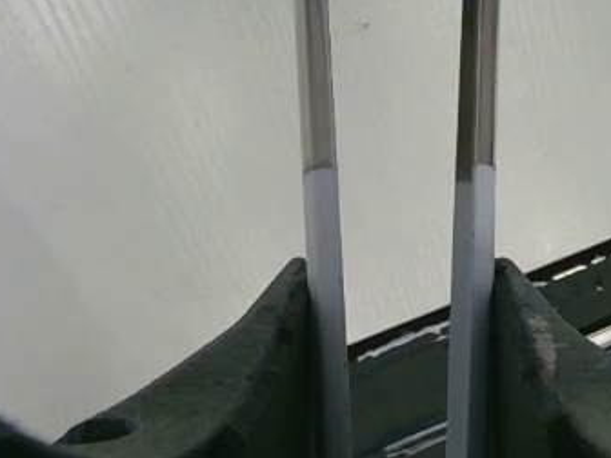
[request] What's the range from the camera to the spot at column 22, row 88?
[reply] 27.9 centimeters
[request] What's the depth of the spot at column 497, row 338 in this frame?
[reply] 10.0 centimeters
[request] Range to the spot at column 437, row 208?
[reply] 33.3 centimeters
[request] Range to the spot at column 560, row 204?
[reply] 34.2 centimeters
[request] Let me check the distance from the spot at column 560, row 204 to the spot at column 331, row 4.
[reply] 14.2 centimeters
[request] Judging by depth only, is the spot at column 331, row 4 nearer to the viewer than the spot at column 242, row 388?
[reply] No
